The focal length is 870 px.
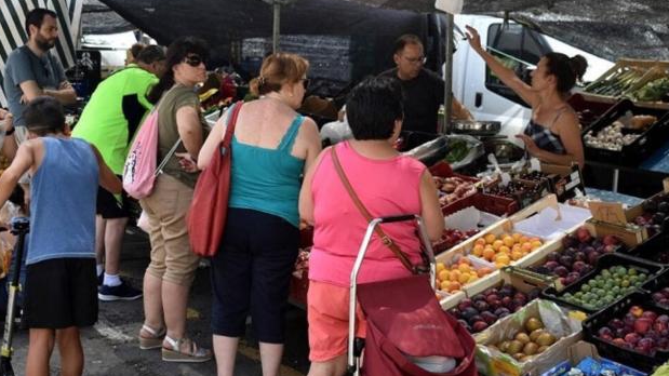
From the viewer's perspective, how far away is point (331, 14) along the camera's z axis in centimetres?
924

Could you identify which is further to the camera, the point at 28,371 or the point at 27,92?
the point at 27,92

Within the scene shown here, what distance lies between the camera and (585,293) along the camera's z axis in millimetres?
4278

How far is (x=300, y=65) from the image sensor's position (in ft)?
13.6

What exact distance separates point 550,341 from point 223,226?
161 cm

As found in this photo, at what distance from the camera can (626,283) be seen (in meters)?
4.30

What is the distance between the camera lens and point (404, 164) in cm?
333

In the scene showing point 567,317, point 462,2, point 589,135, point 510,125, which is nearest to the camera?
point 567,317

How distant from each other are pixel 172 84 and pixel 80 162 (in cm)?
104

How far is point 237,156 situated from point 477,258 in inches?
61.6

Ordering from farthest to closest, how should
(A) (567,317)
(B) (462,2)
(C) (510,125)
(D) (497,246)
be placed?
1. (C) (510,125)
2. (B) (462,2)
3. (D) (497,246)
4. (A) (567,317)

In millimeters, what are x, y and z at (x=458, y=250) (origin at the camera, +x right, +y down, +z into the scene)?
(706, 353, 4964)

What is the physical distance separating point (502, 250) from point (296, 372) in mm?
1411

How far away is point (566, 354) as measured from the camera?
3.87 metres

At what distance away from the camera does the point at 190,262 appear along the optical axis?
5057 mm

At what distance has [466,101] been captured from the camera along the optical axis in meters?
10.7

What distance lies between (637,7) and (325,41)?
3.94 m

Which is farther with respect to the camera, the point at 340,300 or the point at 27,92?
the point at 27,92

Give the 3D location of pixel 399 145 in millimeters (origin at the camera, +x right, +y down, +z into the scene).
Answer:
(500, -329, 6739)

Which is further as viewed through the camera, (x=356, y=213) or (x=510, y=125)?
(x=510, y=125)

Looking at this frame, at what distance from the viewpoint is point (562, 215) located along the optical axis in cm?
527

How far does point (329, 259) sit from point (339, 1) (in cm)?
635

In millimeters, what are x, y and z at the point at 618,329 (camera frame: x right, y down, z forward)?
(1270, 630, 3905)
